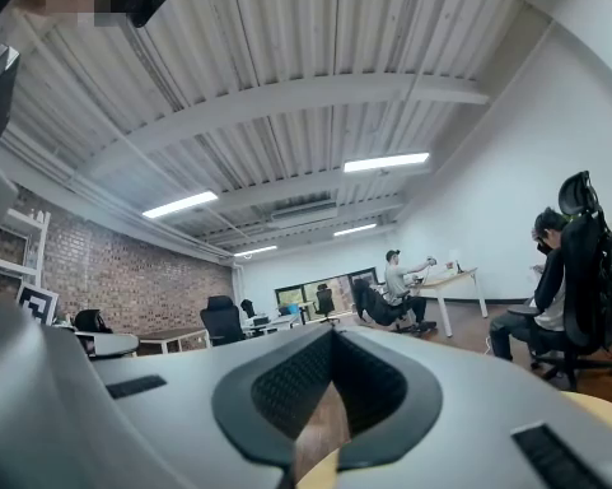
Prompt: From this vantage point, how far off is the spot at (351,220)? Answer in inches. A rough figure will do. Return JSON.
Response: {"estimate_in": 194}

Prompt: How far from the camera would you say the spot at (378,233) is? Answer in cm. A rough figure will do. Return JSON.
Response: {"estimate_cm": 498}

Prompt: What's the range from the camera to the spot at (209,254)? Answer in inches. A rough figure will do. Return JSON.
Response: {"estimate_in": 203}

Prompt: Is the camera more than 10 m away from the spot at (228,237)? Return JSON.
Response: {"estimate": false}

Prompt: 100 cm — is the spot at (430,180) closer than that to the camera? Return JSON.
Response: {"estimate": false}

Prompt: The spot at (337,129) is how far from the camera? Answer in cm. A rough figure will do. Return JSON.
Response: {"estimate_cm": 218}

